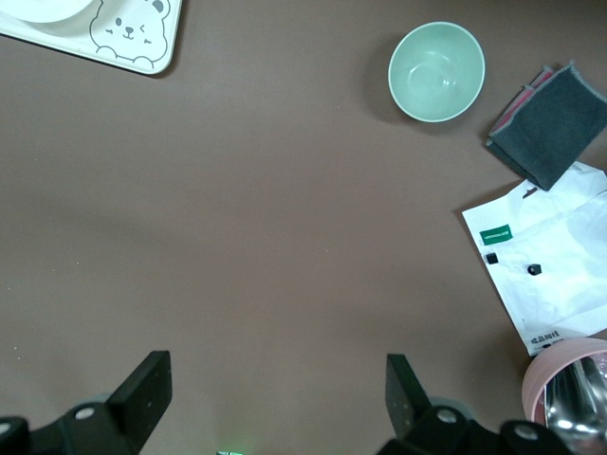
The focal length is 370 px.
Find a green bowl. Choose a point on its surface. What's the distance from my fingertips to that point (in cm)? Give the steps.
Where the fingertips would meet: pixel (281, 362), depth: about 16.4 cm
Green bowl: pixel (437, 63), depth: about 49.4 cm
Ahead = object depth - fingertip depth = 49.4 - 16.4 = 33.0 cm
Right of the fingertips: about 18.9 cm
Down from the fingertips: about -28.3 cm
Straight-line distance = sqrt(ahead^2 + right^2 + down^2) = sqrt(33.0^2 + 18.9^2 + (-28.3)^2) = 47.4 cm
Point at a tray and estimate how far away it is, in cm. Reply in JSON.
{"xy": [125, 33], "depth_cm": 52.4}
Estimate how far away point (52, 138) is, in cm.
56.4
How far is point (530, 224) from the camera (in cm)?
53.7
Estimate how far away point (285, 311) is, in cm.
59.7
